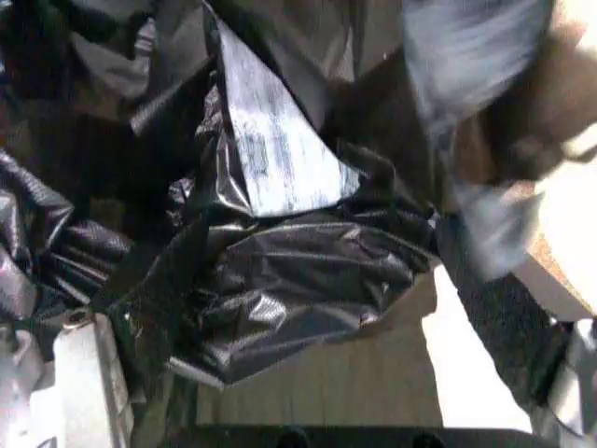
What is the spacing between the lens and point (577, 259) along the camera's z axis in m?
0.26

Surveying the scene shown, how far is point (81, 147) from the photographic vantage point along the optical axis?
0.284ft
